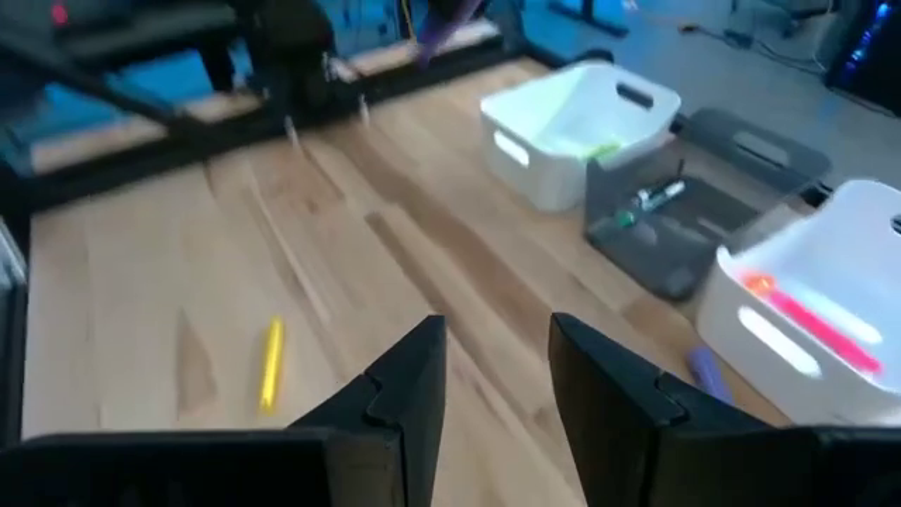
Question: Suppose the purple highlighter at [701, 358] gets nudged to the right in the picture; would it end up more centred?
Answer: No.

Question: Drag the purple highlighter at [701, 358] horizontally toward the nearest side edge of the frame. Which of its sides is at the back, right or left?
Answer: Left.

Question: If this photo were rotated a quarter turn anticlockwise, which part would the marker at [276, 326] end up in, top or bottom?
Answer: Bottom.

